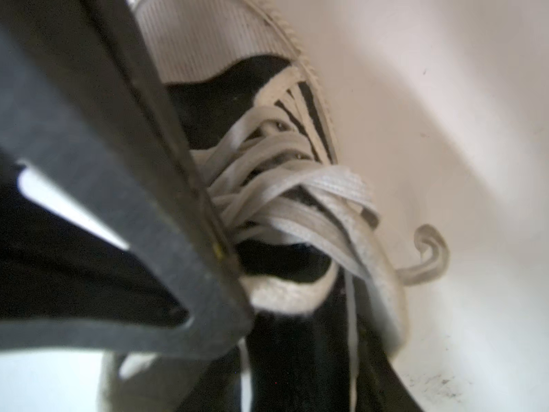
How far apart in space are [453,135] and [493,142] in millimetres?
25

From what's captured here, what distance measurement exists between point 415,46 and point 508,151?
0.270 feet

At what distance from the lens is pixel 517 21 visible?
0.390 feet

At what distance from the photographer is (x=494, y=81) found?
0.407ft

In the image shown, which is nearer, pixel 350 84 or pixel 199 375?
pixel 199 375

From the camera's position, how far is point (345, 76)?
0.131 meters

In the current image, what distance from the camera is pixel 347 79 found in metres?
0.131

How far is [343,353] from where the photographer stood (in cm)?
8.2

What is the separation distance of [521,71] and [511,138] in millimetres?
36

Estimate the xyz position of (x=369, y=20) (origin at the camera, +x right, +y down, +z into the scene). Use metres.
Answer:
(0.054, -0.098, 0.125)

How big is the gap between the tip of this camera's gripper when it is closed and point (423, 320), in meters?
0.113

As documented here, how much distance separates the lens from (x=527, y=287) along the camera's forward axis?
0.456 ft

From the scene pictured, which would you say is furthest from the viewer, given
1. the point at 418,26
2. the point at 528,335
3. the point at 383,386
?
the point at 528,335

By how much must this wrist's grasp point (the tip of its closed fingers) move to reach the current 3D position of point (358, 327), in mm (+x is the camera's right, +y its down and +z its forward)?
(23, -7, -12)

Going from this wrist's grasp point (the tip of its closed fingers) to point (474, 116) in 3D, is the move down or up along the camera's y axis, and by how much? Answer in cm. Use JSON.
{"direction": "up", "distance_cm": 9.9}

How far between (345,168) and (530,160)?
0.144m

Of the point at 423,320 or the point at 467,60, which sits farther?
the point at 423,320

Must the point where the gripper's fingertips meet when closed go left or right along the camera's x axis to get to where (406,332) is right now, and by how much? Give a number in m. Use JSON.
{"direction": "right", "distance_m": 0.037}

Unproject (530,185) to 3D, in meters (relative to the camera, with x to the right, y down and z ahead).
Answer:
(0.159, -0.012, 0.130)

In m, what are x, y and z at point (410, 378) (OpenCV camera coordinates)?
(0.099, 0.117, 0.162)

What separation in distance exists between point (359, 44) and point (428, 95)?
0.050 meters

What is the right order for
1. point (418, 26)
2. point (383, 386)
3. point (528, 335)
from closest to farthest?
point (383, 386), point (418, 26), point (528, 335)

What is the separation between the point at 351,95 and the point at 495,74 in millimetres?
85

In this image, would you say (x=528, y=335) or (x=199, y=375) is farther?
(x=528, y=335)

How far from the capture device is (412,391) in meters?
0.163

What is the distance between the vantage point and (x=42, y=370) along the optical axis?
0.206 metres

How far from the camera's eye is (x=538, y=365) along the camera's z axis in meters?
0.147
